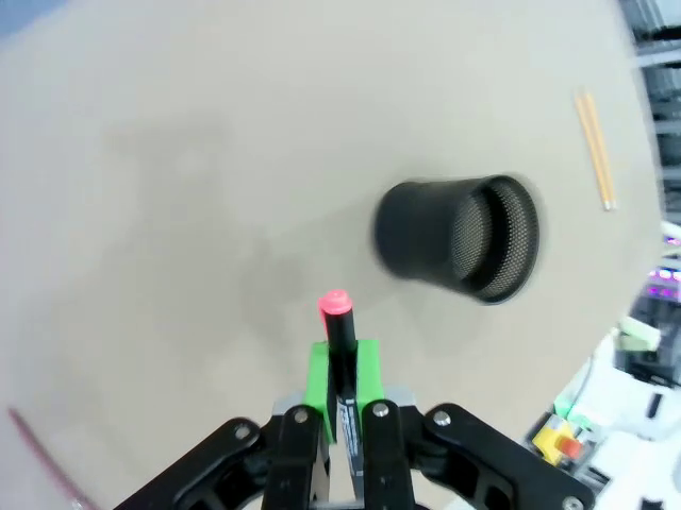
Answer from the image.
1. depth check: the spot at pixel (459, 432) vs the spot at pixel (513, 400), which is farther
the spot at pixel (513, 400)
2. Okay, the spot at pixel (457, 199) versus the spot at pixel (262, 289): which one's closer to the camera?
the spot at pixel (457, 199)
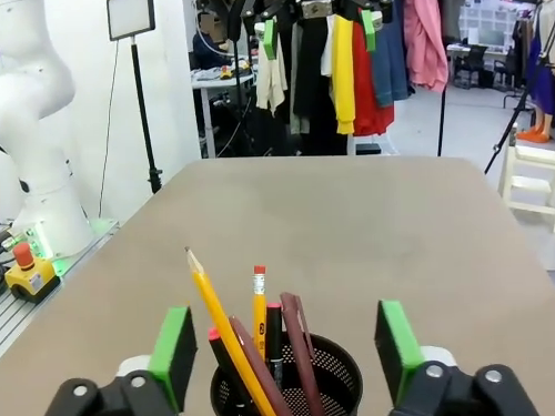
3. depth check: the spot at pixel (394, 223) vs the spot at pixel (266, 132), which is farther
the spot at pixel (266, 132)
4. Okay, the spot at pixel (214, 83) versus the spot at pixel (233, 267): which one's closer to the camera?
the spot at pixel (233, 267)
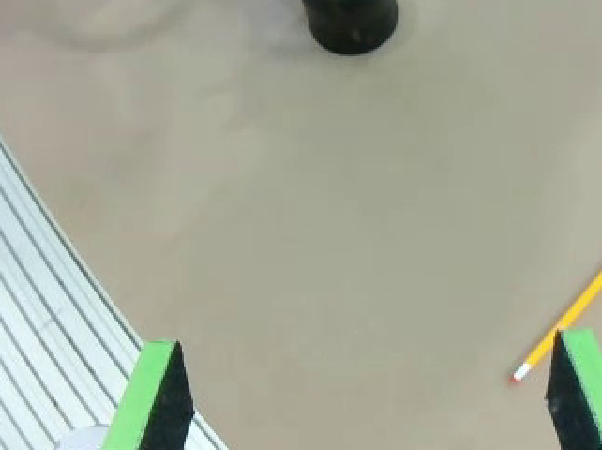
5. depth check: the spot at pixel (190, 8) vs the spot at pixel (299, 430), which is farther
the spot at pixel (190, 8)
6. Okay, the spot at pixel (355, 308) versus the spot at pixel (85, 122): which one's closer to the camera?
the spot at pixel (355, 308)
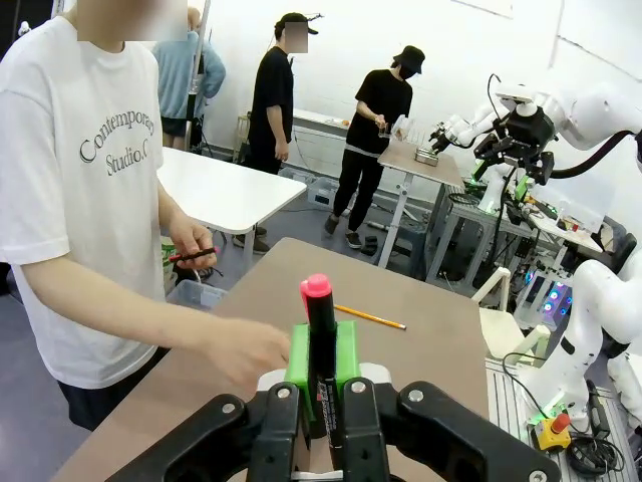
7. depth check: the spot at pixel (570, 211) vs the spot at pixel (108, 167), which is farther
the spot at pixel (570, 211)
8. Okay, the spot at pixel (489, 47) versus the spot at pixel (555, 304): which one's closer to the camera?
the spot at pixel (555, 304)
